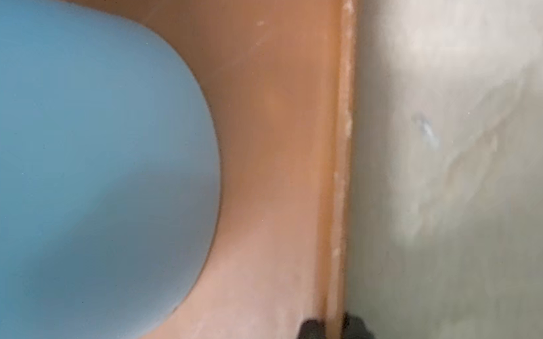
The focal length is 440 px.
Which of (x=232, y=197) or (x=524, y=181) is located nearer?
(x=524, y=181)

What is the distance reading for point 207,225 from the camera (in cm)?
10.5

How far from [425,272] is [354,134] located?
31 millimetres

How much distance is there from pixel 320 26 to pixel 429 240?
4.9 cm

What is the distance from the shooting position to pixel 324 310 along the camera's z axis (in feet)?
0.33

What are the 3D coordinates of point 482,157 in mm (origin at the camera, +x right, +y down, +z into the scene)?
(43, -2, 86)

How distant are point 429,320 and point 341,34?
59 mm

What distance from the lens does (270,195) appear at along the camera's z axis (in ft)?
0.34

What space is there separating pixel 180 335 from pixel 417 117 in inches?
2.92

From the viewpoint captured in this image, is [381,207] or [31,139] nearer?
[31,139]

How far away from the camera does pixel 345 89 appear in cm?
8.9

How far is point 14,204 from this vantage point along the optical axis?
6.9cm

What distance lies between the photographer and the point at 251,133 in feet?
0.34

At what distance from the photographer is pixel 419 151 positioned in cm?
9.1

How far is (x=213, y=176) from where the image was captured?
0.341ft

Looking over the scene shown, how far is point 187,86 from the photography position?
0.338ft

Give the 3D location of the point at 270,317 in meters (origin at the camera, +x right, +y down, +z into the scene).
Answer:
(0.001, 0.030, 0.106)

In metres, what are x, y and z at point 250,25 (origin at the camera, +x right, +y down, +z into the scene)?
(-0.005, -0.032, 0.102)

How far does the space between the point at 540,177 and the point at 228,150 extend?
6.7 cm

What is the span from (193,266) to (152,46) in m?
0.05
